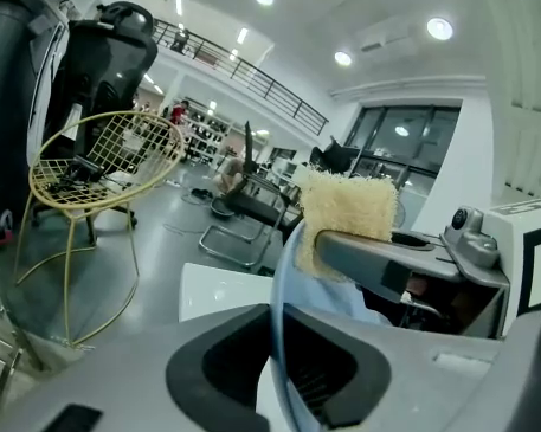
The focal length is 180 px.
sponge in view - True.
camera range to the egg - Not found.
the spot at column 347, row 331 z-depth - 2.6 inches.
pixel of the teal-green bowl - Can't see any teal-green bowl.
